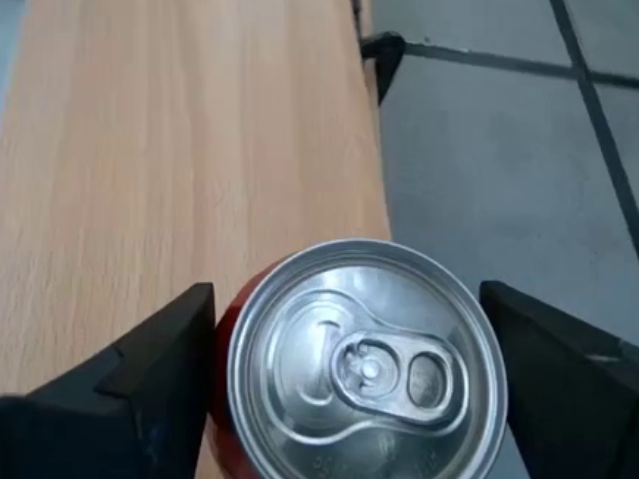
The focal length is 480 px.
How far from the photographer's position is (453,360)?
0.288ft

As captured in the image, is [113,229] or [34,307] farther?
[113,229]

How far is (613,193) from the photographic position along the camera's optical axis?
1.43 metres

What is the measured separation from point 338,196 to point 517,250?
1.14 metres

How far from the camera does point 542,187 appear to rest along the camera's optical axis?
4.503 ft

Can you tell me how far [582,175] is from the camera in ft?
4.69

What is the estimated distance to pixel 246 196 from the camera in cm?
23.7

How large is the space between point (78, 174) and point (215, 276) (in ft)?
0.27

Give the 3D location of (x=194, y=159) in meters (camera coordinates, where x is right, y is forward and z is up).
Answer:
(-0.064, 0.239, 0.041)

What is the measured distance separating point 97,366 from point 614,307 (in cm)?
144.0

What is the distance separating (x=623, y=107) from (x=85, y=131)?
1818 mm

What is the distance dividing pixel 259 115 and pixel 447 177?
3.686 feet

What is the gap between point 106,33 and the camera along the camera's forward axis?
258 millimetres

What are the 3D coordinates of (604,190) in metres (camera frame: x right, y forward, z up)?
(0.842, 1.426, 0.146)

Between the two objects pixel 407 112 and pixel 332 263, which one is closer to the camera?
pixel 332 263

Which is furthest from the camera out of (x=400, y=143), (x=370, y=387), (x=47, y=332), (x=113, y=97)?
(x=400, y=143)

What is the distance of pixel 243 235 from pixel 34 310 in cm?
9.4

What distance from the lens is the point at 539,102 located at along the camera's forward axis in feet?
5.00

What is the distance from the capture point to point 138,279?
209 millimetres

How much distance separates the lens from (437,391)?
86 millimetres

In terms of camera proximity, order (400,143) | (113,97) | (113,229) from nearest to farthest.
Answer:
(113,229) → (113,97) → (400,143)

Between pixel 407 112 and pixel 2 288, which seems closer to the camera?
pixel 2 288

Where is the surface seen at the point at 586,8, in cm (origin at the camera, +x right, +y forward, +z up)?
(100.0, 179.0, 86.7)
